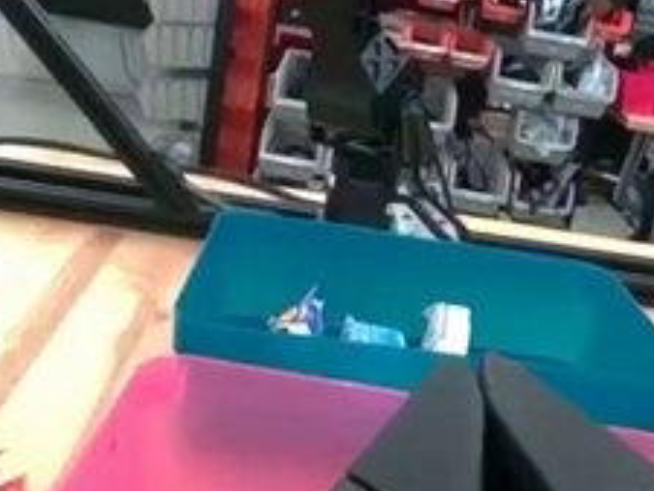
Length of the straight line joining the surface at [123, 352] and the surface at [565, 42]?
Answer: roughly 1749 millimeters
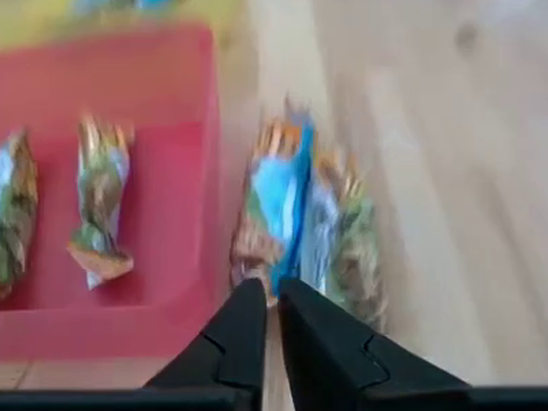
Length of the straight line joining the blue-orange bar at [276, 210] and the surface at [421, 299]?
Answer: roughly 80 millimeters
